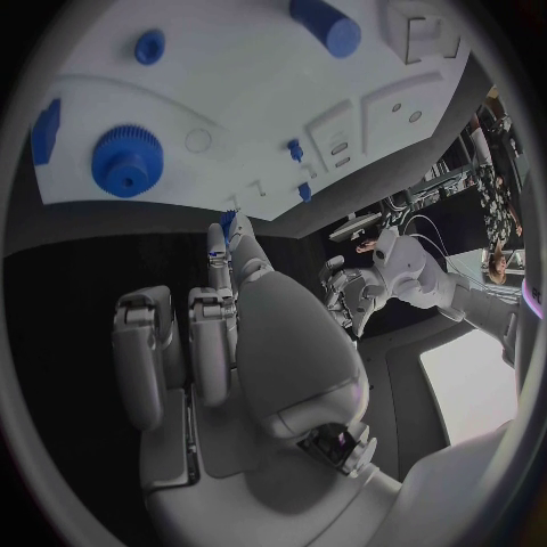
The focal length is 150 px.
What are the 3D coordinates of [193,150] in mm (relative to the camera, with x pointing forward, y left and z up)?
(112, 69, 89)

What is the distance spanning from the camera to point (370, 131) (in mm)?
136

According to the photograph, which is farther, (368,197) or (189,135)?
(368,197)

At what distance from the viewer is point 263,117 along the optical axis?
10.7cm

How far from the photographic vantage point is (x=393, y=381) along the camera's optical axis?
4.948 feet

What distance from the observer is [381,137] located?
0.15 m

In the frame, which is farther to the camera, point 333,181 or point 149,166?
point 333,181

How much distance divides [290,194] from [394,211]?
132.7 cm

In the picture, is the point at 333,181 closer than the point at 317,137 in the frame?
No

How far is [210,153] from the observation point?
0.12 m

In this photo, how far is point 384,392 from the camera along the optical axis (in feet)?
4.77

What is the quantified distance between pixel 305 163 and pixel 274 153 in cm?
6.0

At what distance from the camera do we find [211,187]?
0.562 feet

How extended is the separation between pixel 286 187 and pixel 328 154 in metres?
0.09

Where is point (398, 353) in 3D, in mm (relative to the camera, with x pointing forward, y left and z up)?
(1879, -2152, -1075)

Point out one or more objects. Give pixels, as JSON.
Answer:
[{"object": "blue gear", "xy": [128, 160]}]

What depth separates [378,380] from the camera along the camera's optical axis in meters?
1.69

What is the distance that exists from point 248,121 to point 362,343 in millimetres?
3454
